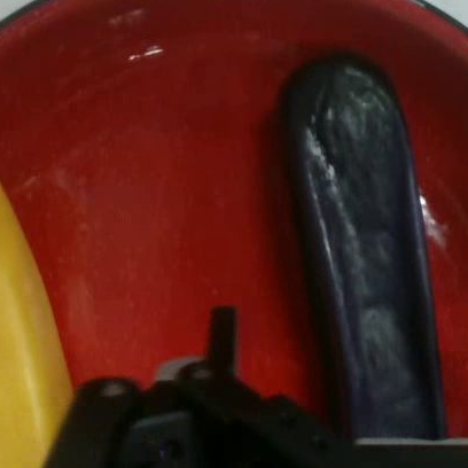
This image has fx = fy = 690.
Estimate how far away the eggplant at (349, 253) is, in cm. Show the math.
Real span ≈ 3.9 cm
Opposite edges: (304, 261), (425, 240)
Span in the image = √((425 − 304)² + (261 − 240)²) = 123 px
Distance = focal length × real span / span in the image = 690 × 3.9 / 123 = 21.9 cm
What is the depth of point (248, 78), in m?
0.24
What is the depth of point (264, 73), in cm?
24.4
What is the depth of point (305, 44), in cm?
23.9
